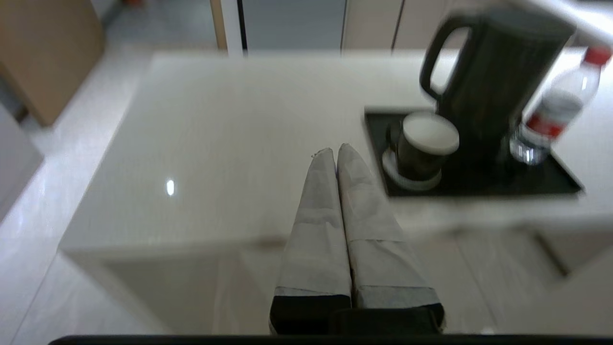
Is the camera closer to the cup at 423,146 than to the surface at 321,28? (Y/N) Y.
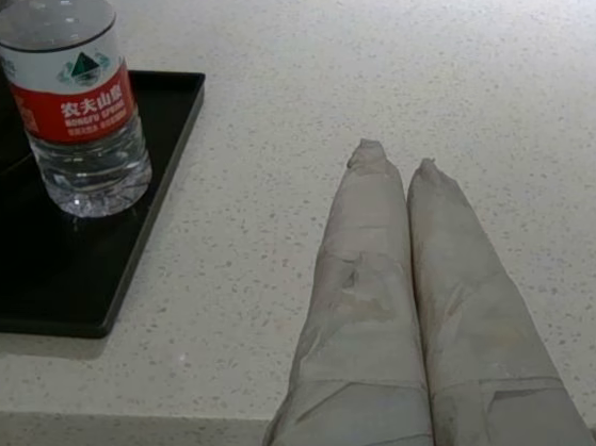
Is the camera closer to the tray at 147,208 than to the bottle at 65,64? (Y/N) N.
